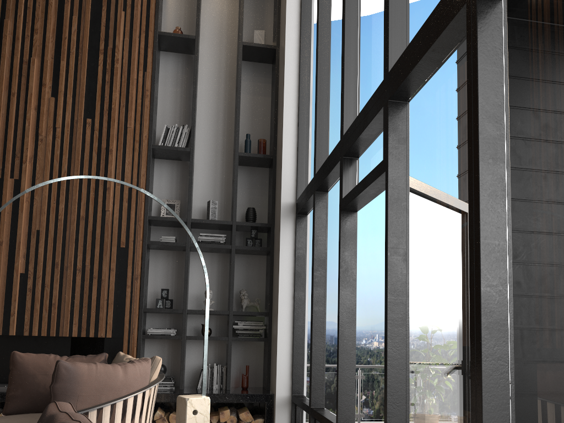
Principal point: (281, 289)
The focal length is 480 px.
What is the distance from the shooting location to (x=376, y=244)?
991 inches

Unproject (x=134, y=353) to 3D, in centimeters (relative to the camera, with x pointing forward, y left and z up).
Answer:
(513, 157, -67)

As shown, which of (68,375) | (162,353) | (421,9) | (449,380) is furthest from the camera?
(162,353)

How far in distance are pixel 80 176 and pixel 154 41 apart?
2582 mm

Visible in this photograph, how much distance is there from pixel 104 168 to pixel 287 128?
6.60ft

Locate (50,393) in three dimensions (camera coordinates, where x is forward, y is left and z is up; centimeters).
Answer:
(289, 139, -62)

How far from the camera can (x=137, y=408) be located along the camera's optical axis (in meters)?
3.27

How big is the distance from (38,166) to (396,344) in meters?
4.33

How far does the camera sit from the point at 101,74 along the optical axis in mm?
5228

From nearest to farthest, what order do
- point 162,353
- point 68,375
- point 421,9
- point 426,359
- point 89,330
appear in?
point 426,359 → point 421,9 → point 68,375 → point 89,330 → point 162,353

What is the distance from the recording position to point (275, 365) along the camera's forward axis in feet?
16.8

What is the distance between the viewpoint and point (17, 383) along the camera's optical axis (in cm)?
382

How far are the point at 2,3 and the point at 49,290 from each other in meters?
3.12

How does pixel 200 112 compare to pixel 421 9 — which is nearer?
pixel 421 9

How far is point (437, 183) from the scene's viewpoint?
225 cm

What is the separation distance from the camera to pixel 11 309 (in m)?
4.85

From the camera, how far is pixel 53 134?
511 centimetres

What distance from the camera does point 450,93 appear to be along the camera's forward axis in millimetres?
2158

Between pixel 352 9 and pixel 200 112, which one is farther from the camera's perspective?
pixel 200 112

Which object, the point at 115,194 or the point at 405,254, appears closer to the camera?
the point at 405,254

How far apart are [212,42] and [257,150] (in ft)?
4.77

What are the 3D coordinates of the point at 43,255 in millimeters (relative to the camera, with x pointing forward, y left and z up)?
(4983, 2462, 359)

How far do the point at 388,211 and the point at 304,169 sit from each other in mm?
2801
